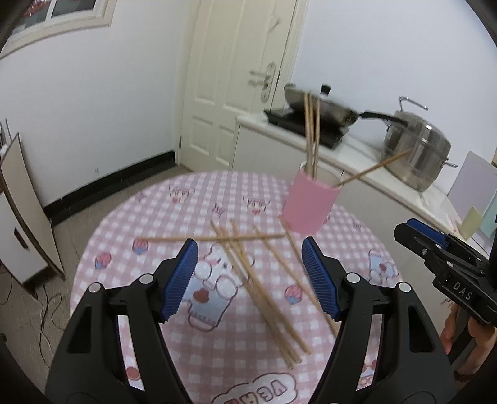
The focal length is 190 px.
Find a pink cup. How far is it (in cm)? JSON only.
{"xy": [309, 202], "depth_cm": 29.5}
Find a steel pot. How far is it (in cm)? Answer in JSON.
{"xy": [413, 168], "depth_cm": 47.4}
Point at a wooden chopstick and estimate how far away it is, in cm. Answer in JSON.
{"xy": [240, 237], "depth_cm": 29.8}
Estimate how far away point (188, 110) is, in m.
1.451
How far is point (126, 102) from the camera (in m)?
1.102
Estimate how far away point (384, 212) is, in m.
0.466
